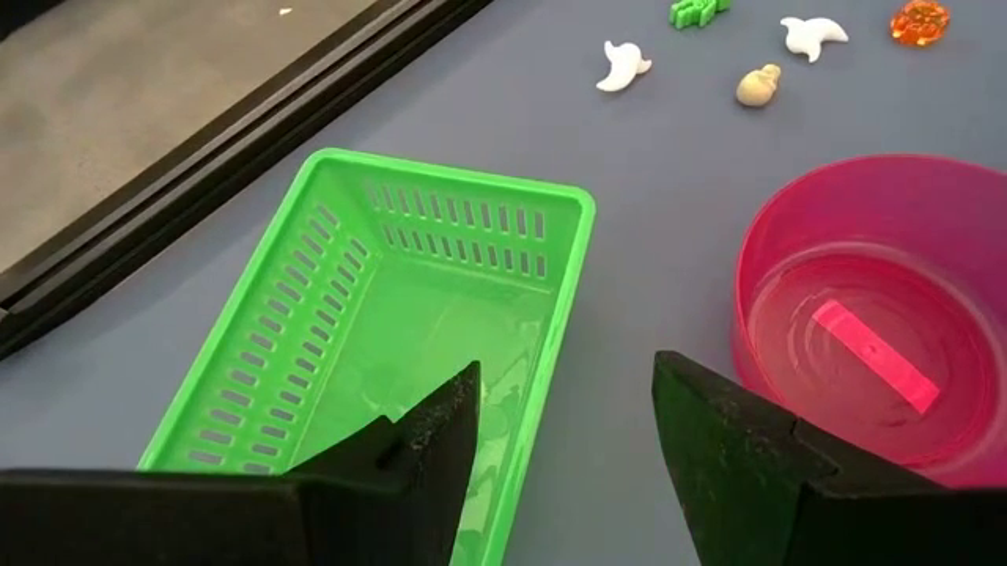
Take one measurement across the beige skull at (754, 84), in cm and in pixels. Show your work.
True span ≈ 1.9 cm
Endpoints: (737, 84), (778, 84)
Apparent span = 778 − 737 = 41 px
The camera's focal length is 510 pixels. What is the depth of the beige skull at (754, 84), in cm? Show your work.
Depth = focal length × true span ÷ apparent span = 510 × 1.9 ÷ 41 = 23.6 cm
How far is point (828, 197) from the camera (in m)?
0.19
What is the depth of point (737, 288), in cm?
16.1
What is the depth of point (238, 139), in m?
0.27
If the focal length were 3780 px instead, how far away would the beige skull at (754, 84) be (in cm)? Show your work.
Depth = focal length × true span ÷ apparent span = 3780 × 1.9 ÷ 41 = 175.2 cm
